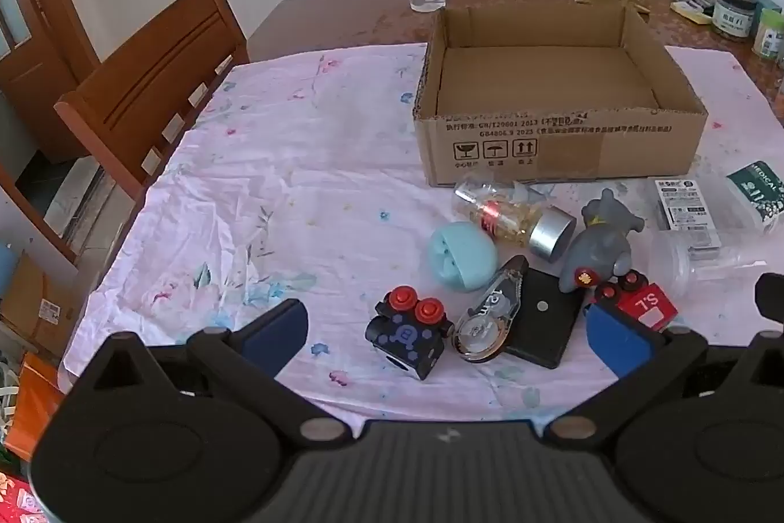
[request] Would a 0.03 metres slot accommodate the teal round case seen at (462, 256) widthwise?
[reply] no
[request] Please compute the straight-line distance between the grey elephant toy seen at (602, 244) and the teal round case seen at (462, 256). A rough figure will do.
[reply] 10 centimetres
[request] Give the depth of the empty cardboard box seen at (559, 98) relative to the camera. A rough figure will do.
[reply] 44 centimetres
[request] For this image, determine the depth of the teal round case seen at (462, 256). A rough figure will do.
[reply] 31 centimetres
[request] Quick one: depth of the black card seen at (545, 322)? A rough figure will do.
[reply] 28 centimetres
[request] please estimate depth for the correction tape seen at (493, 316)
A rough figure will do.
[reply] 28 centimetres
